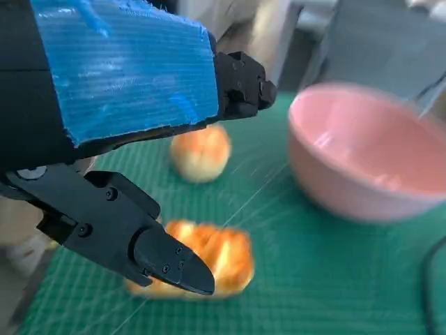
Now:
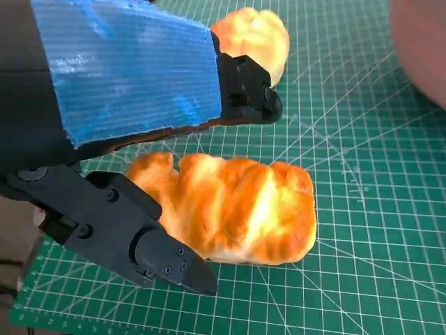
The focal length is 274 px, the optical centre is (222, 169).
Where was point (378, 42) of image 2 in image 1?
[280, 154]
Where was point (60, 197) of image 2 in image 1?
on the gripper
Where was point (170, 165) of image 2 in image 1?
hidden
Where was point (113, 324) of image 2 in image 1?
out of view
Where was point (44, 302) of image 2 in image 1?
out of view
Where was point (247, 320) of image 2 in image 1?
out of view
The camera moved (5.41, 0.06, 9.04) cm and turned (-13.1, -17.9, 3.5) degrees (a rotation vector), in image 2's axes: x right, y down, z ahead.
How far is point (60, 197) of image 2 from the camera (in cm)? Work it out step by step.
Same point in image 1: it moves with the camera, so can't triangulate
Depth ≈ 7.0 cm
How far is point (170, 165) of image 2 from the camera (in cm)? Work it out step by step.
Same point in image 1: hidden, so can't triangulate
Depth ≈ 16.0 cm
